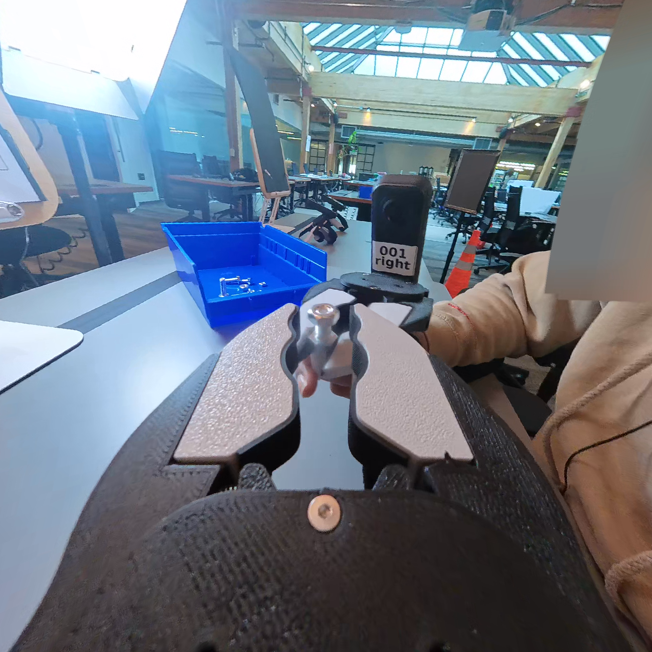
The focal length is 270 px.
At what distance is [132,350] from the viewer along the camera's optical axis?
0.352 meters

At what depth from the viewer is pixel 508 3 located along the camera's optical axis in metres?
3.160

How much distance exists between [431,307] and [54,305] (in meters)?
0.554

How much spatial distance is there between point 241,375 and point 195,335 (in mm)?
350

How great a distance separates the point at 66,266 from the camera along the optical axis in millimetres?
2361

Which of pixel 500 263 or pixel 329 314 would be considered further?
pixel 500 263

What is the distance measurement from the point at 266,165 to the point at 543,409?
44.80 inches

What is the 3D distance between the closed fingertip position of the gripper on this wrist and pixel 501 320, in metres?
0.295

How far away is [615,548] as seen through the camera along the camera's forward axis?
0.186 meters

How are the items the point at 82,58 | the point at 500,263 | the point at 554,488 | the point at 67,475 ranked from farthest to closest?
the point at 500,263
the point at 82,58
the point at 554,488
the point at 67,475

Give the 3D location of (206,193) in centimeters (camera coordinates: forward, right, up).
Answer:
(320.6, -140.3, 155.4)

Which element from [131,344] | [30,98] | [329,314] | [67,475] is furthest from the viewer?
[30,98]

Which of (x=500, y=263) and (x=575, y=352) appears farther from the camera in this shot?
(x=500, y=263)

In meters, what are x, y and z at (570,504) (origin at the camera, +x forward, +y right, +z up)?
(0.227, 0.203, -0.148)

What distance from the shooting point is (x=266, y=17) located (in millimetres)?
4012

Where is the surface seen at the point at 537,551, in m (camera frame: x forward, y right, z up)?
(0.048, 0.037, -0.040)

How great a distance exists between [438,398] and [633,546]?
0.763 ft

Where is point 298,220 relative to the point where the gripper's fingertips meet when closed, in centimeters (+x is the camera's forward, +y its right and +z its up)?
(145.4, -15.9, 60.9)

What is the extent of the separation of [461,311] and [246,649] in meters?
0.365

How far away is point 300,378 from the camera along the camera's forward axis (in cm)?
14.0

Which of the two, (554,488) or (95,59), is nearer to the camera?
(554,488)

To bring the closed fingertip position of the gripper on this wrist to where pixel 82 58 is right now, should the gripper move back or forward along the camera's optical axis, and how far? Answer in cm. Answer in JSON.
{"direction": "forward", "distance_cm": 32.0}

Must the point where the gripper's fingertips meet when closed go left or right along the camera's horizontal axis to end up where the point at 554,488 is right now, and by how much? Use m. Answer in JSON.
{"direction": "right", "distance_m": 0.201}

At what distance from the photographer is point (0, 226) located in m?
0.286

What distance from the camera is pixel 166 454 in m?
0.063

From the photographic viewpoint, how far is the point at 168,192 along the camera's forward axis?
11.176 feet
